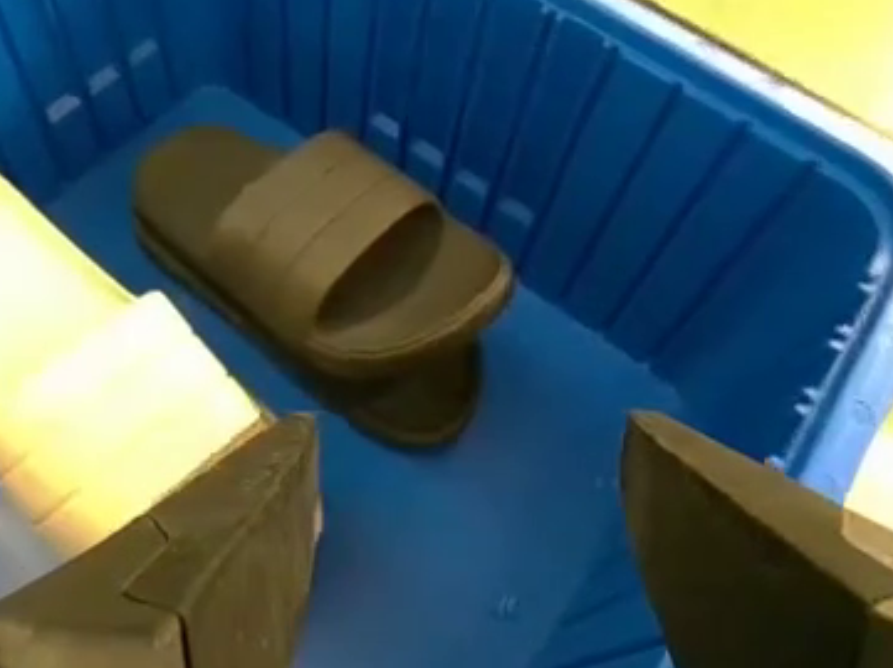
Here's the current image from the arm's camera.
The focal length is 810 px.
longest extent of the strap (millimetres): 90
